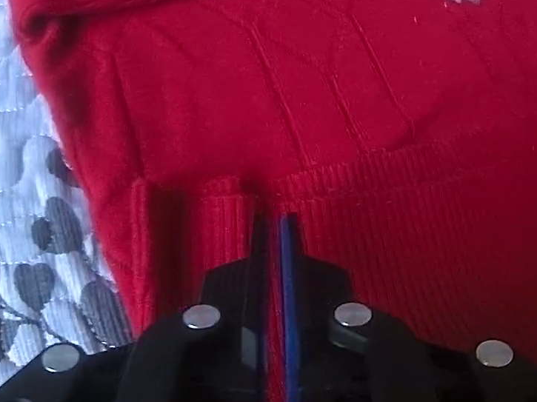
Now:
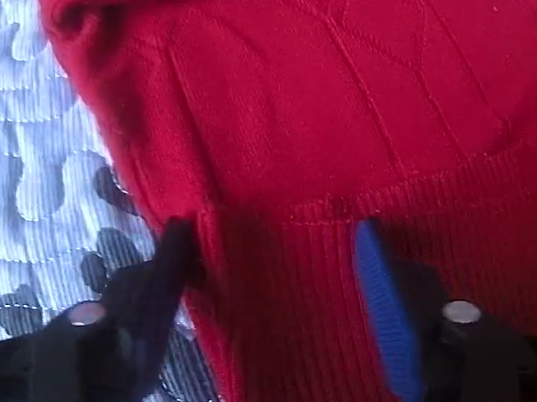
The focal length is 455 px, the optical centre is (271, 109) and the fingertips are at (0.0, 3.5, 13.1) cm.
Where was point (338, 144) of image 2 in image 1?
[251, 135]
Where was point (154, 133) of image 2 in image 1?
[96, 122]
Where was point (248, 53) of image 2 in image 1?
[180, 57]
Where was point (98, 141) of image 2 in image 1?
[52, 127]
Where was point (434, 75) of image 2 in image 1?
[346, 79]
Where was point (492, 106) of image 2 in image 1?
[400, 107]
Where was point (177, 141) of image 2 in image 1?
[113, 128]
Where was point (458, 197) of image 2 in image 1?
[353, 187]
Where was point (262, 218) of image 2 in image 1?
[179, 192]
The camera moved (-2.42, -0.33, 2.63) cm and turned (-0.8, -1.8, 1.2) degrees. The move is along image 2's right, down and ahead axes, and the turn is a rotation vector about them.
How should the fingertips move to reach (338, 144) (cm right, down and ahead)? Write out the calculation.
In image 1: (251, 135)
Lens distortion: small
With the camera's turn undone = (251, 135) rotated by (0.8, 1.8, -1.2) degrees = (266, 129)
Parallax in x = 266 − 338 = -72 px
Pixels from centre = 266 − 271 = -5 px
Depth = (focal length × move right − pixels from centre × move ahead) ÷ parallax = (455 × (-2.42) − (-5) × 2.63) ÷ (-72) = (-1101.1 − (-13.15)) ÷ (-72) = -1087.95 ÷ (-72) = 15.1 cm
Right of the camera = (x − centre x) × depth ÷ focal length = (338 − 271) × 15.1 ÷ 455 = 2.2 cm
Down from the camera = (y − centre y) × depth ÷ focal length = (144 − 109) × 15.1 ÷ 455 = 1.2 cm
From the fingertips = (right, down, depth) − fingertips = (2.2, 1.2, 15.1) − (0.0, 3.5, 13.1) = (2.2, -2.3, 2.0) cm
Would the fingertips close on that exact spot? no
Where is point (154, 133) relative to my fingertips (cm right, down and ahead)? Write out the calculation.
In image 1: (96, 122)
Lens distortion: too large to triangulate
Depth ≈ 13.8 cm
Right of the camera ≈ -3.7 cm
Down from the camera ≈ 0.7 cm
From the fingertips = (right, down, depth) − fingertips = (-3.7, 0.7, 13.8) − (0.0, 3.5, 13.1) = (-3.7, -2.8, 0.7) cm
Would the fingertips close on that exact spot? no
